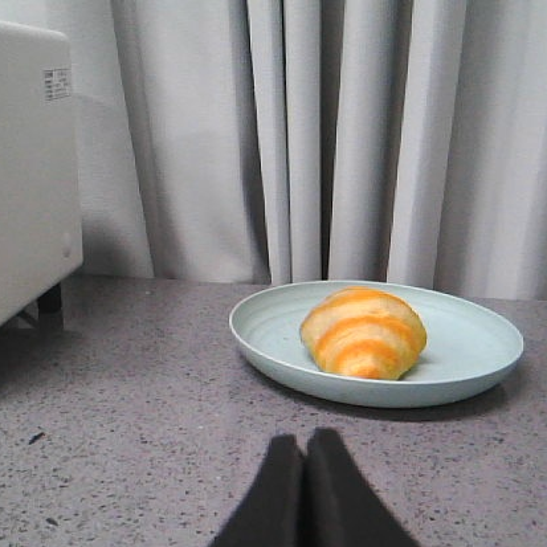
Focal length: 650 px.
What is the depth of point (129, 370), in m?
0.425
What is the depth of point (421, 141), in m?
0.589
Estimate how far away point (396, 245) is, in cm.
62.2
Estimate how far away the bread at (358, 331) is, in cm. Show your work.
Physical size ≈ 8.4 cm
Edge pixels: (302, 322), (425, 342)
Size in the image = sqrt((425 - 302)^2 + (342 - 322)^2) = 125 px
Distance from the camera = focal length * physical size / size in the image = 650 * 8.4 / 125 = 43.7 cm
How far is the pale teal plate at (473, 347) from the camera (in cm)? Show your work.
Physical size ≈ 19.4 cm
Edge pixels: (232, 331), (518, 357)
Size in the image = sqrt((518 - 232)^2 + (357 - 331)^2) = 287 px
Distance from the camera = focal length * physical size / size in the image = 650 * 19.4 / 287 = 43.9 cm
